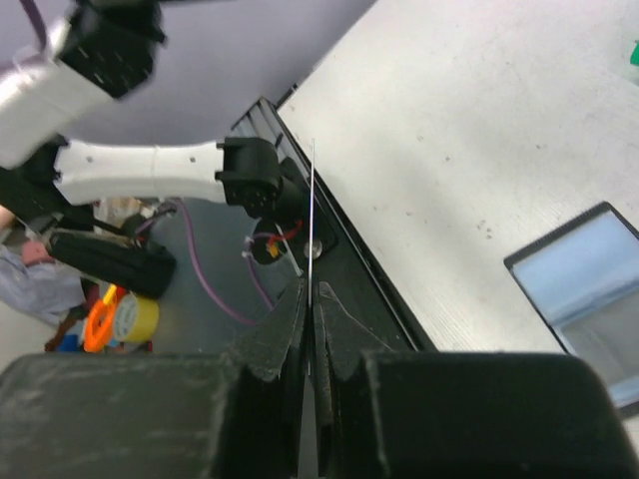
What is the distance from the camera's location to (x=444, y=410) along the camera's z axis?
3.1 cm

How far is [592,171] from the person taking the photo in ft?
1.218

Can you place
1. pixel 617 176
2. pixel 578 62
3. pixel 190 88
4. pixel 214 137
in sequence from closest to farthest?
pixel 617 176, pixel 578 62, pixel 190 88, pixel 214 137

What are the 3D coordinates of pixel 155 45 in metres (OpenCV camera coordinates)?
(-0.130, -0.155, 0.313)

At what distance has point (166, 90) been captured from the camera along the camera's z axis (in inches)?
27.01

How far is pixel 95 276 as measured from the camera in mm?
687

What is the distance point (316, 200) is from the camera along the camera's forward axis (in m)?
0.580

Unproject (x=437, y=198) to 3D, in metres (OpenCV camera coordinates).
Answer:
(0.142, -0.047, 0.464)

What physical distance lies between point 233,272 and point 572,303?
0.473 meters

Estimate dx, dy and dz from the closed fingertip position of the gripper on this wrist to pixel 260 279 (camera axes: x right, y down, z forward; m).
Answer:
(-0.085, 0.045, 0.452)

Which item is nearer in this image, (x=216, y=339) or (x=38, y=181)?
(x=38, y=181)

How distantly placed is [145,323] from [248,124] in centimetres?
42.1

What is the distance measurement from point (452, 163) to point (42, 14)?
602 mm

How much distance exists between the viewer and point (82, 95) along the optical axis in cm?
34.2

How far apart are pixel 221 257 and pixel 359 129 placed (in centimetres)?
31.5

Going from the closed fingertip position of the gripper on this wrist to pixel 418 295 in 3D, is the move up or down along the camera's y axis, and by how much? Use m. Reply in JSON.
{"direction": "down", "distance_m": 0.046}

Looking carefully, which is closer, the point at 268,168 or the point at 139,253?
the point at 268,168

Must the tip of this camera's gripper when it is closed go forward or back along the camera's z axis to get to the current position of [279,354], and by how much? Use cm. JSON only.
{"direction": "back", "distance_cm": 7.2}

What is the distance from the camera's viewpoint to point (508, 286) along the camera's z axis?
1.258ft

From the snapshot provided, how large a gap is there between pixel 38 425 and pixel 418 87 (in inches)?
22.69

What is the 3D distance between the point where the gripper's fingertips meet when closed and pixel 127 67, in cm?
27.5

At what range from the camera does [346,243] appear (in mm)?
524

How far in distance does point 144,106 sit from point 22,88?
371 mm

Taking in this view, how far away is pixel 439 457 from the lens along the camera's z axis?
0.093 feet

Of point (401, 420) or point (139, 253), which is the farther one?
point (139, 253)

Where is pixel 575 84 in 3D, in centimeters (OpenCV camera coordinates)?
(27.1, -16.1, 40.8)

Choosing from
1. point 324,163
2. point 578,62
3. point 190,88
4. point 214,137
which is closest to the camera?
point 578,62
